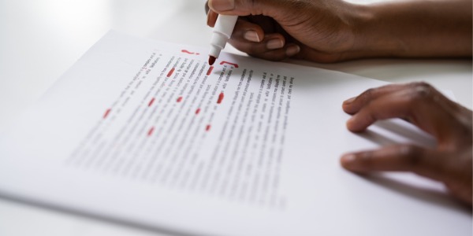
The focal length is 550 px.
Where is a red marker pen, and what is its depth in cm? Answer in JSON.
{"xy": [221, 35], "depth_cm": 44.1}
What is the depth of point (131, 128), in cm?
35.1
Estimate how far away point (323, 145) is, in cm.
36.2
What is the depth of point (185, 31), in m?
0.51
